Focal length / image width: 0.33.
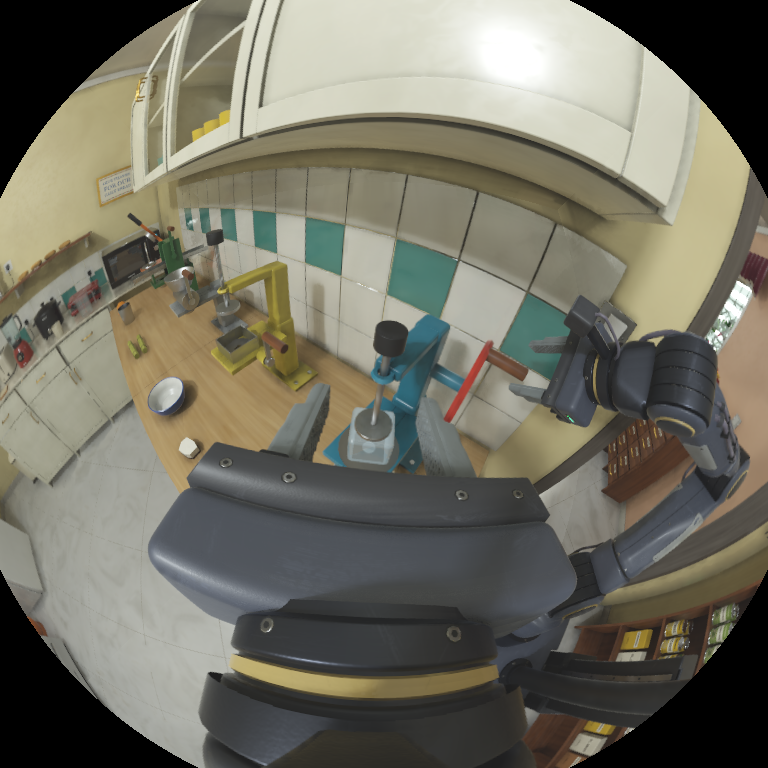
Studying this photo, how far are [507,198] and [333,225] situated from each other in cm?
43.1

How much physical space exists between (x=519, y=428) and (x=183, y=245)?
2162mm

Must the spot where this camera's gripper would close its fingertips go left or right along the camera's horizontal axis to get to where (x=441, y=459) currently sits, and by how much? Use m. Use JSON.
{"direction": "right", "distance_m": 0.031}

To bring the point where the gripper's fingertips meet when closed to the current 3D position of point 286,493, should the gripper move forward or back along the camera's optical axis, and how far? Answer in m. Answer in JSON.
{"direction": "back", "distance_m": 0.103}

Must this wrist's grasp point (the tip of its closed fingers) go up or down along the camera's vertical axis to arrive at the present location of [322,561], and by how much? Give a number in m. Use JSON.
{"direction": "down", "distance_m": 0.024}

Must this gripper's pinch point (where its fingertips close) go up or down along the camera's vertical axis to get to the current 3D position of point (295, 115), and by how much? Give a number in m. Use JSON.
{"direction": "up", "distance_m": 0.311}

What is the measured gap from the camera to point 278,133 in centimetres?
20.6

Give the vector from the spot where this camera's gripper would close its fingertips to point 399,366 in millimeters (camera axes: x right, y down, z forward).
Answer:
(25, -35, 155)

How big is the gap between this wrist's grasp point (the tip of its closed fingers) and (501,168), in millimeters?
422

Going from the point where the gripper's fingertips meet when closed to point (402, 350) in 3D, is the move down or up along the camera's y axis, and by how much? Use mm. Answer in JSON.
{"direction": "up", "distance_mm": 49}

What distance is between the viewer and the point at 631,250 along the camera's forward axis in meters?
0.248

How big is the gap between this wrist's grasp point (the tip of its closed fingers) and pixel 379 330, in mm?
122

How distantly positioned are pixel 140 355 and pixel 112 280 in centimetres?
109.8

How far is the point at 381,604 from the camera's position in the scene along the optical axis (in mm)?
33

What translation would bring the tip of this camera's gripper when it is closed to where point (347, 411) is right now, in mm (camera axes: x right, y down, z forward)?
(-100, 67, 574)

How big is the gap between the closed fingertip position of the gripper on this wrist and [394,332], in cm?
12.3

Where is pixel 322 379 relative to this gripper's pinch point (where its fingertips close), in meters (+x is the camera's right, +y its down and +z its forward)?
(-0.191, -0.028, 0.643)

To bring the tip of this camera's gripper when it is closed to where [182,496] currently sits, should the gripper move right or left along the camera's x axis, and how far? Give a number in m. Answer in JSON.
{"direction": "left", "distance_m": 0.046}

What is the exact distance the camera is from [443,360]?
0.636 meters

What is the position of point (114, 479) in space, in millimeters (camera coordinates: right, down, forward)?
(-1929, 683, 1010)
